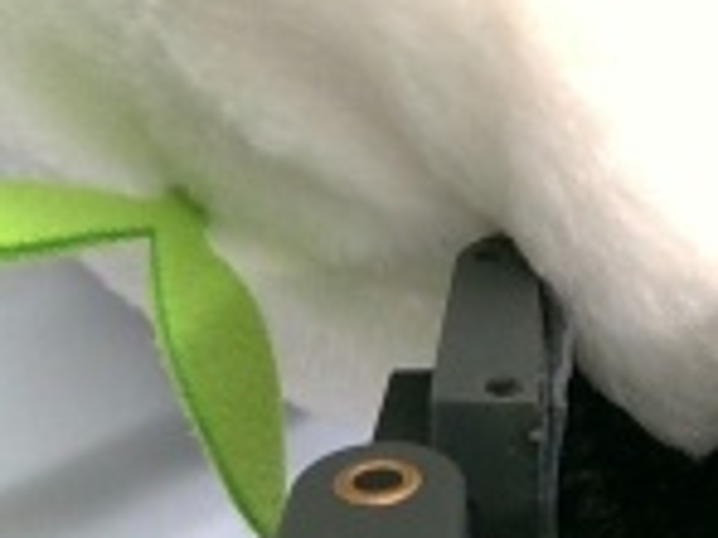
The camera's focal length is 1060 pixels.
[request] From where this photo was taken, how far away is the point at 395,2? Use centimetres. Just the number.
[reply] 8.9
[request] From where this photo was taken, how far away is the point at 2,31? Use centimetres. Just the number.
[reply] 12.1
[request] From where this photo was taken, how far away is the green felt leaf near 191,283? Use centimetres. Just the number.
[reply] 12.4
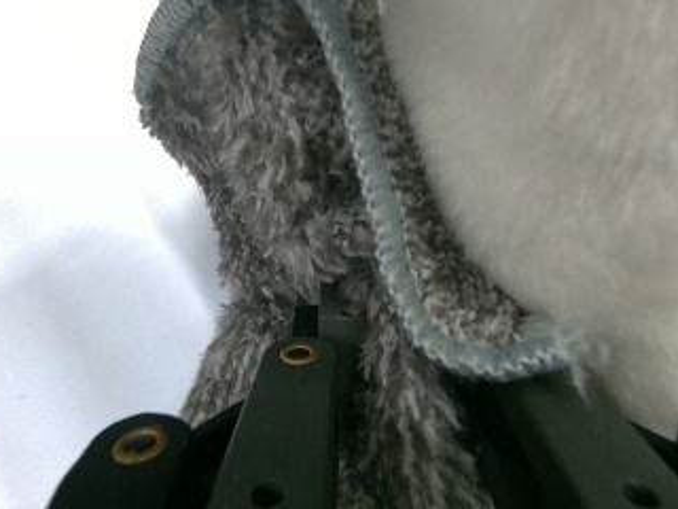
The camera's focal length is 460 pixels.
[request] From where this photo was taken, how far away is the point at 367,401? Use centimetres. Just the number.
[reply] 7.7
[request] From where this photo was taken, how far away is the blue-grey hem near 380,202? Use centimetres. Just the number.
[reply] 7.9
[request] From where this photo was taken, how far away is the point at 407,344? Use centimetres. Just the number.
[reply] 7.5
